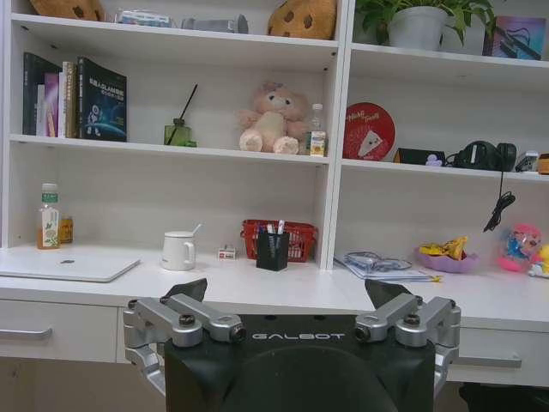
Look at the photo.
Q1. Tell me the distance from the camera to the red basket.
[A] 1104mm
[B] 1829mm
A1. [A] 1104mm

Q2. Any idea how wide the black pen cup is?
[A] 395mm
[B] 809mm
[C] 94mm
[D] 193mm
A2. [C] 94mm

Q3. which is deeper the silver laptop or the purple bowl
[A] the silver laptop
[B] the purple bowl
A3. [B] the purple bowl

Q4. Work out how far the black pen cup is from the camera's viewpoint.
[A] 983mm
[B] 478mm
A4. [A] 983mm

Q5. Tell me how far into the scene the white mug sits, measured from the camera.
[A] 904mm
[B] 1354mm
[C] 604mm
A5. [A] 904mm

